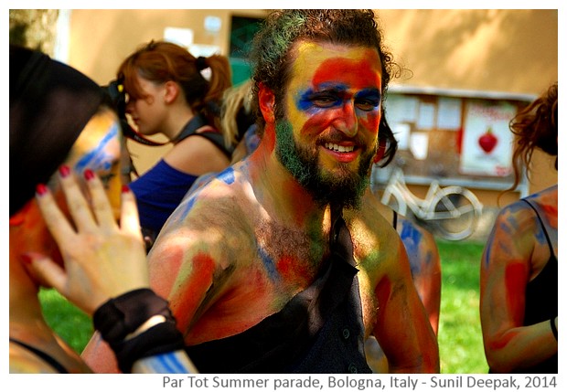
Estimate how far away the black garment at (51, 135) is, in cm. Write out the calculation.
Endpoints: (10, 45), (10, 217)
Actual span ≈ 31.7 cm
Span in the image = 217 - 45 = 172 px
Focal length ≈ 990 px
Distance from the camera = focal length · actual span / span in the image = 990 · 31.7 / 172 = 182.5 cm
